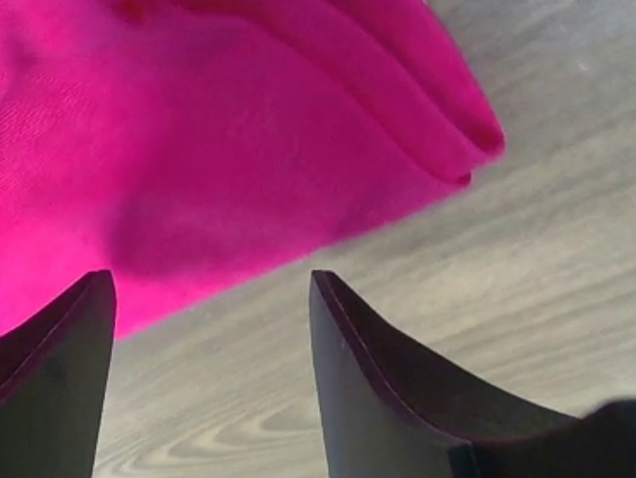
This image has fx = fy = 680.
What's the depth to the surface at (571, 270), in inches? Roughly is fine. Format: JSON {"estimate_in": 6}
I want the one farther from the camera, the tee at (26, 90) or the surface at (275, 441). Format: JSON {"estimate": "surface at (275, 441)"}
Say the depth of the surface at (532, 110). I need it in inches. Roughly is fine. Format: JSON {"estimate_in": 5}
